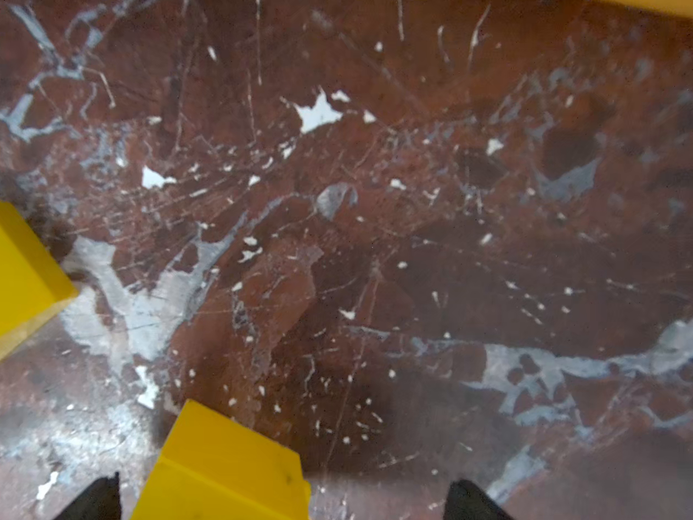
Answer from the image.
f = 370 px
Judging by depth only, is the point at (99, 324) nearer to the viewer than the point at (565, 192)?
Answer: Yes
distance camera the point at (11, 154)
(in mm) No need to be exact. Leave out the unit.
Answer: 90
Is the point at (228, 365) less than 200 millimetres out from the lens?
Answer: Yes
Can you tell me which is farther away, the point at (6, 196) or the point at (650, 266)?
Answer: point at (650, 266)
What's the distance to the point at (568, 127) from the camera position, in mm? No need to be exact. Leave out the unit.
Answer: 124
